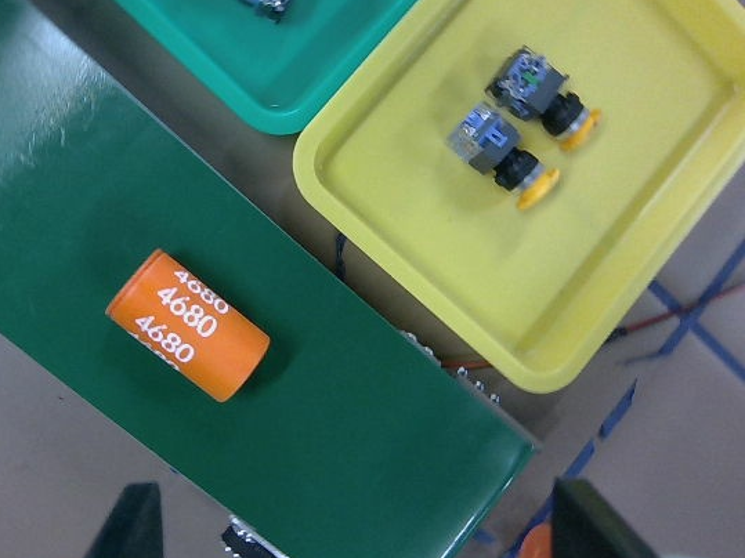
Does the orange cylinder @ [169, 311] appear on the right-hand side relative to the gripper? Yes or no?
No
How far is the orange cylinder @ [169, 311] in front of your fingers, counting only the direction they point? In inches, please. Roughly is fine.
Looks like 7in.
